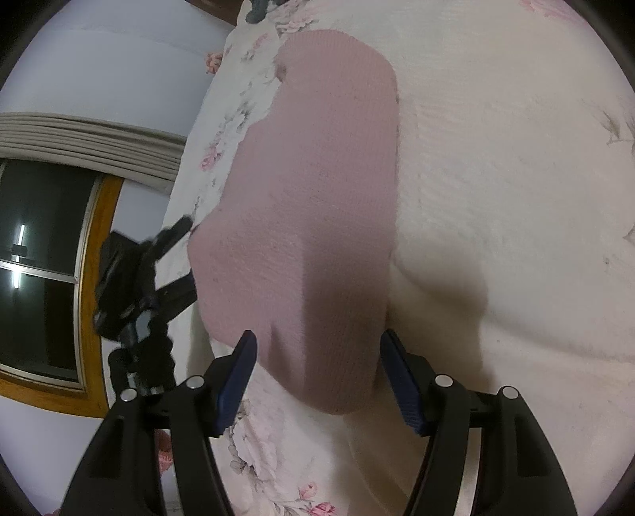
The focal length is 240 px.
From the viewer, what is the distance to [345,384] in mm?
131

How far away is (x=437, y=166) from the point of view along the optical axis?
12.5 cm

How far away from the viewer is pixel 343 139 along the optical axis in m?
0.15

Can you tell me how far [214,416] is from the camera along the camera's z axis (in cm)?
6.3

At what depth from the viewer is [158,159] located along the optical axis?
1047 millimetres

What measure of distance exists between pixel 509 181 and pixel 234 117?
0.56m

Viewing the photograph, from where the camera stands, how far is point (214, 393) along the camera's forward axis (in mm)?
72

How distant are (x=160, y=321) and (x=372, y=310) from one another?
232 millimetres

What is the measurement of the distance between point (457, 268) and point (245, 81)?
2.149ft

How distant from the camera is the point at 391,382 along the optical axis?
0.310 ft

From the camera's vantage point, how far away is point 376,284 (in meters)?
0.14

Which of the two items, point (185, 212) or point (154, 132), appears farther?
point (154, 132)

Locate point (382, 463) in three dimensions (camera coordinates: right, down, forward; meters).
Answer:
(0.038, 0.115, 0.107)

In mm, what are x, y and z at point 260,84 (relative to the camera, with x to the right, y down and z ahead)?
(-122, -392, 396)

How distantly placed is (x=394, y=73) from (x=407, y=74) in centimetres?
1.3

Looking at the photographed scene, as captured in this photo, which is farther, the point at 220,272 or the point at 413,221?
the point at 220,272

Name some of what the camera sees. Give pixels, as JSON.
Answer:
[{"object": "dark window", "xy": [35, 278]}]

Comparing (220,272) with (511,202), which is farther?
(220,272)
